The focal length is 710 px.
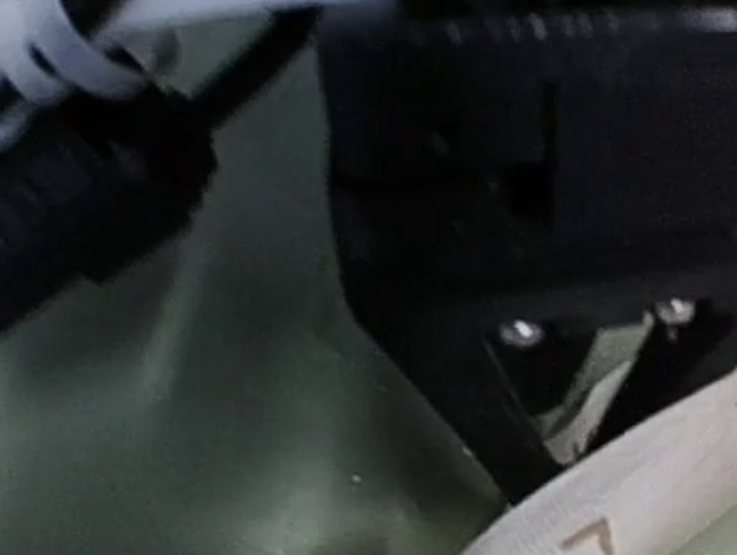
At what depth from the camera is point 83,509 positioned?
140mm

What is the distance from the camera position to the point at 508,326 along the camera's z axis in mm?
84

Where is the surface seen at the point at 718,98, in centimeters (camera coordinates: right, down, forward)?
(3.6, -1.9, 6.6)

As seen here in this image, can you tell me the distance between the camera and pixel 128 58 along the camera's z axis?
0.095m

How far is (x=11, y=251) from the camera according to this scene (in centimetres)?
9.9

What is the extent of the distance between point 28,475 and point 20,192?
2.86 inches

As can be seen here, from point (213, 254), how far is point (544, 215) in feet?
0.359

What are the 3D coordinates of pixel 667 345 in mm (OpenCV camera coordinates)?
(47, 11, 104)

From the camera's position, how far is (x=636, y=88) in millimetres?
65

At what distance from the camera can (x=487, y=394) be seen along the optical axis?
0.095m

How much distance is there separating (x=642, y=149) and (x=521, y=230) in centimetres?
1.6

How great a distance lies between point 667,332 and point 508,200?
45 millimetres

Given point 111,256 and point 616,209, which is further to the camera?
point 111,256

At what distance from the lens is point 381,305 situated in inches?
3.17

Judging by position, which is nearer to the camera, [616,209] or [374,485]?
[616,209]

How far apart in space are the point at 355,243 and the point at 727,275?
4.5 centimetres

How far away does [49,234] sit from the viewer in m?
0.099

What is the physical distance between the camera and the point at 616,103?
0.066 m

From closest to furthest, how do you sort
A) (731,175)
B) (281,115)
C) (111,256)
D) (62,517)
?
(731,175) < (111,256) < (62,517) < (281,115)

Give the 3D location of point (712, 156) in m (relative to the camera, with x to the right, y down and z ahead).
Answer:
(0.038, -0.013, 0.071)

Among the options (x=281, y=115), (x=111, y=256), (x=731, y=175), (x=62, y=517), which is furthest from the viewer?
(x=281, y=115)

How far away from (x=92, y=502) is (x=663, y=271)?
12.3 centimetres

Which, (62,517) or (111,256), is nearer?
(111,256)
